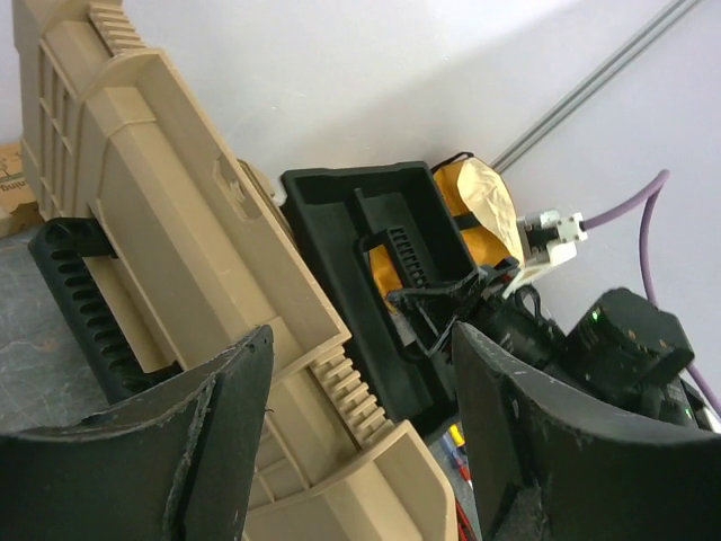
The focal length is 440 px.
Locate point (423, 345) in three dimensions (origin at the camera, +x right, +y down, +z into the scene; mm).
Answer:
(52, 69, 414)

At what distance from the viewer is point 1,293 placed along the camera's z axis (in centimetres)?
51.8

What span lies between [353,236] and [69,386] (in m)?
0.373

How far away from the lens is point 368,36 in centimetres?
66.4

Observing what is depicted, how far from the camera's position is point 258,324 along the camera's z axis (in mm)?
237

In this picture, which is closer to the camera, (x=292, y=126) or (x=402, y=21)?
(x=402, y=21)

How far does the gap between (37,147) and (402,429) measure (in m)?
0.356

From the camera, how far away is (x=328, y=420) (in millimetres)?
226

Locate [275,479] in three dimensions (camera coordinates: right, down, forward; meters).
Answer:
(-0.051, 0.116, 0.245)

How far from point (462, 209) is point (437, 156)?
6.97 inches

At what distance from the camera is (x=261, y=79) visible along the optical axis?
0.664 metres

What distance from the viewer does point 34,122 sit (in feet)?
1.095

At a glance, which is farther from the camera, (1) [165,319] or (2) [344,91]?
(2) [344,91]

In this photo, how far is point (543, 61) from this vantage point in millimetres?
835

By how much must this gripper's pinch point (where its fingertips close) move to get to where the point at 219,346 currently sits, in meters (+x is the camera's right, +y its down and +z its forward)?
(-0.081, 0.022, 0.098)

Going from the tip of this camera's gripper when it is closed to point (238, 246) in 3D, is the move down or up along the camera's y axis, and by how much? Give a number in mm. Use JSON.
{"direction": "up", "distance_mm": 34}

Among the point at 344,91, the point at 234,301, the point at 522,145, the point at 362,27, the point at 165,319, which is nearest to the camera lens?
the point at 234,301

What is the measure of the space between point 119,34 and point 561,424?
315 mm

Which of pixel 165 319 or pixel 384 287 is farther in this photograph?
pixel 384 287

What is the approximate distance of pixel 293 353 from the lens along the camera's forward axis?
235 mm

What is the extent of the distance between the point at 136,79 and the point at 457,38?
0.604 m

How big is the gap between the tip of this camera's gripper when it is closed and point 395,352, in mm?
314

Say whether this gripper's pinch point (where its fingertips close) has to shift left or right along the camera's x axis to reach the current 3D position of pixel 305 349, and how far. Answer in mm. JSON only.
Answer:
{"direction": "left", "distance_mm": 31}

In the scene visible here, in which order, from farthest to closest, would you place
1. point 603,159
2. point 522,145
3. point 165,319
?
point 522,145
point 603,159
point 165,319

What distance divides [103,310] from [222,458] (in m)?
0.227

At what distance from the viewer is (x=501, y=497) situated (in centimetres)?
9.4

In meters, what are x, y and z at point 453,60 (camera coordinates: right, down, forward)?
(0.149, -0.366, 0.759)
